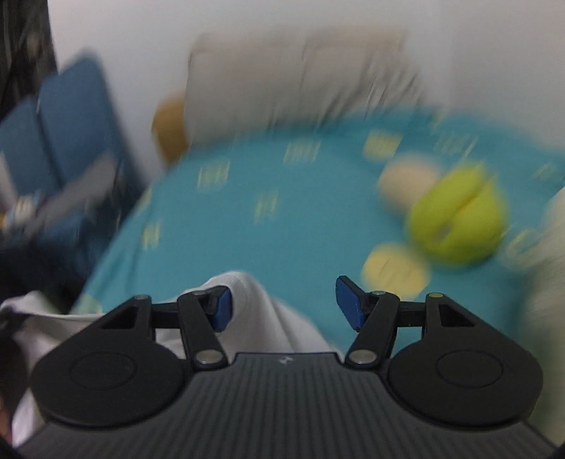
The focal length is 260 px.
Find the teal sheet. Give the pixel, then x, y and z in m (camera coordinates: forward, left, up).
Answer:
[283,212], at (0.370, 0.006, 0.009)

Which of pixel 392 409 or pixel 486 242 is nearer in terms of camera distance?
pixel 392 409

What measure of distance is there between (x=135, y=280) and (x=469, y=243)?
401 mm

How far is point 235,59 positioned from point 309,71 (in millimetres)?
206

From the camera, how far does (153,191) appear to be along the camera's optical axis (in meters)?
0.57

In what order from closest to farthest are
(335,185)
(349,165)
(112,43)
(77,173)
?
(335,185) < (349,165) < (112,43) < (77,173)

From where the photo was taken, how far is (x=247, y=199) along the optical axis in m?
0.42

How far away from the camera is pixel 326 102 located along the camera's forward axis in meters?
0.60

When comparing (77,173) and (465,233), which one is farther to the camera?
(77,173)

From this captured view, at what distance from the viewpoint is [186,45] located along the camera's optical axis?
690 millimetres

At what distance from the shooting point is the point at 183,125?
704 millimetres

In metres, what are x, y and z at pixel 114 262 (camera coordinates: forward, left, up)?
(0.355, 0.280, -0.071)

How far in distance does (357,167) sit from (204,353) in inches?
16.86

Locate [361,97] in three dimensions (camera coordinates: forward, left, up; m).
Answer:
(0.588, -0.184, 0.304)

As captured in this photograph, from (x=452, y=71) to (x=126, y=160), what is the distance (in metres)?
1.33

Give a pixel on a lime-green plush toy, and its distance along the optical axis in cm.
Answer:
[455,222], 21.8 cm

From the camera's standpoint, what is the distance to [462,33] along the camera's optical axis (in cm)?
59.0

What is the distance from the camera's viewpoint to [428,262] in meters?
0.25

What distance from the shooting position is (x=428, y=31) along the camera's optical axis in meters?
0.68
